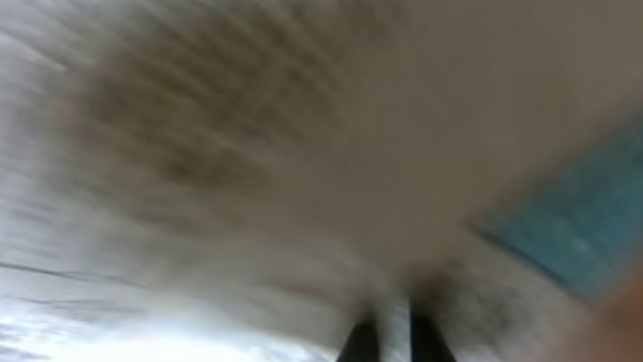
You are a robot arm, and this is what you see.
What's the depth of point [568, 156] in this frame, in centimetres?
10.4

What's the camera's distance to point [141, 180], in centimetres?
11.3

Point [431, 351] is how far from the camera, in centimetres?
8.0

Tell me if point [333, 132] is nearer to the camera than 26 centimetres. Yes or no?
Yes

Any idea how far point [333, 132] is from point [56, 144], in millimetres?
50

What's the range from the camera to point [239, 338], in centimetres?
12.3

